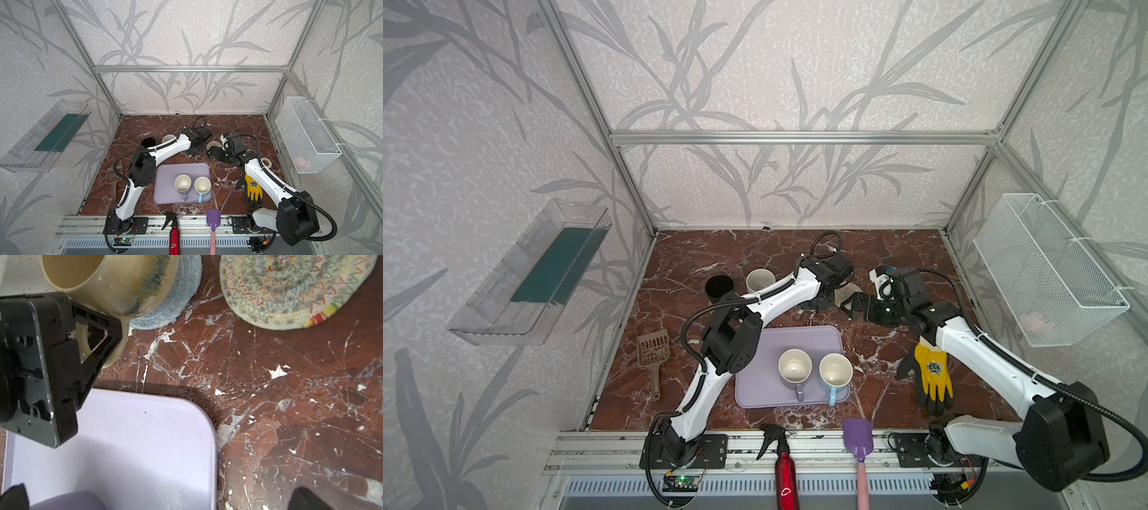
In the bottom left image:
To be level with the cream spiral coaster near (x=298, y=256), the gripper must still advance 0.144 meters.
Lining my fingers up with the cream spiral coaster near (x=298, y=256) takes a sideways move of 0.111 meters right.
